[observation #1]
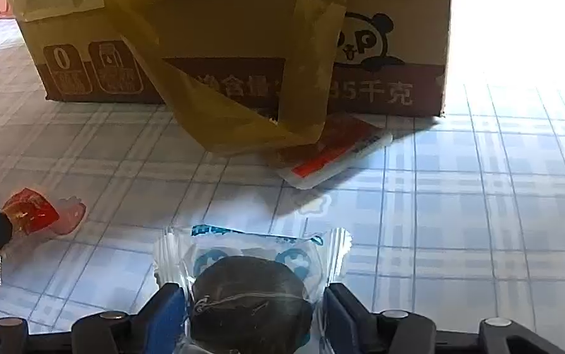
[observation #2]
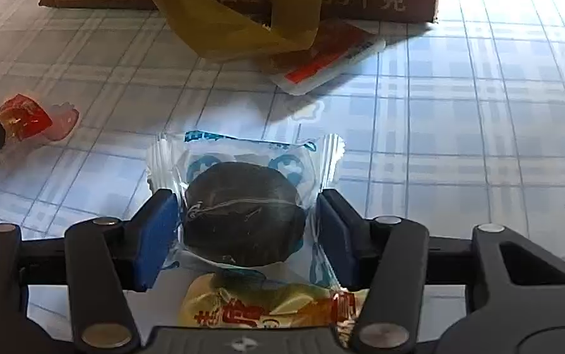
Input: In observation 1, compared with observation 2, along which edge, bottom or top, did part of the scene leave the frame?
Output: bottom
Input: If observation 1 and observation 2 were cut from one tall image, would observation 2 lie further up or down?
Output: down
